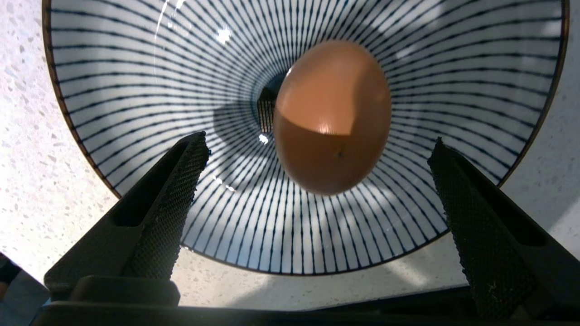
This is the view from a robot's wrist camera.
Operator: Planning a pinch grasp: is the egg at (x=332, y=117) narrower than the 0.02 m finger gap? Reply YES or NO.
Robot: NO
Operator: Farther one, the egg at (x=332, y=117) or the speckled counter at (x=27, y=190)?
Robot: speckled counter
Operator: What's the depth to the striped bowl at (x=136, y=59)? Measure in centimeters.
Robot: 11.6
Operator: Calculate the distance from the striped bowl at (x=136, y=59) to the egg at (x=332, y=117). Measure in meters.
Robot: 0.083
